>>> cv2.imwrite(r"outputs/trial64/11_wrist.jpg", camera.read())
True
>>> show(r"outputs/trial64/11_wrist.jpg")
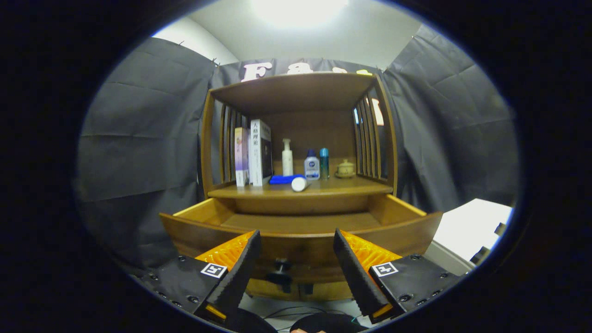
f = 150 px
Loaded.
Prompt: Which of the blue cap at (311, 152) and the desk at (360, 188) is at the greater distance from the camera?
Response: The blue cap

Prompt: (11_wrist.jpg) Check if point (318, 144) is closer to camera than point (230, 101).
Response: No

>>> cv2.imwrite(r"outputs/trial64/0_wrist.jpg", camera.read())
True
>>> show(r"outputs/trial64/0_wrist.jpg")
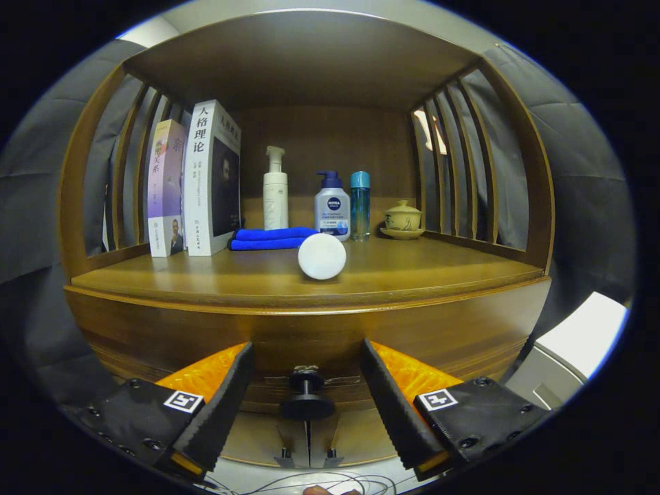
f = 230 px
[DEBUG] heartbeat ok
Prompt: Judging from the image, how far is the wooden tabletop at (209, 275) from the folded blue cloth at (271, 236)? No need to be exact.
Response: Roughly 151 mm

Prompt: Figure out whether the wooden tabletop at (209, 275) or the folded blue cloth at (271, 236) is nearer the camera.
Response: The wooden tabletop

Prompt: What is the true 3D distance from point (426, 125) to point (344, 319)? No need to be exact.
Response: Roughly 535 mm

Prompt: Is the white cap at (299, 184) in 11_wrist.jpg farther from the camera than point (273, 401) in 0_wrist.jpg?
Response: Yes

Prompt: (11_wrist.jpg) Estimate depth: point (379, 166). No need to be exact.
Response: Roughly 456 mm

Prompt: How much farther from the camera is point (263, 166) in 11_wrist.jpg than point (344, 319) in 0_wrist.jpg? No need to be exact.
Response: 431 mm

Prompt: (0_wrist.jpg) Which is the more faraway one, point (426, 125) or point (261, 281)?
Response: Point (426, 125)

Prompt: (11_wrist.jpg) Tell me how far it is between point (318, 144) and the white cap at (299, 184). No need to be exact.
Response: Roughly 376 mm

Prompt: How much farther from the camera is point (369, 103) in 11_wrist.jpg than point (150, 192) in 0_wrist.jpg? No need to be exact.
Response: 216 mm

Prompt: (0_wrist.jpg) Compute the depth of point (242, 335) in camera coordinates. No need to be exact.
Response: Roughly 130 mm

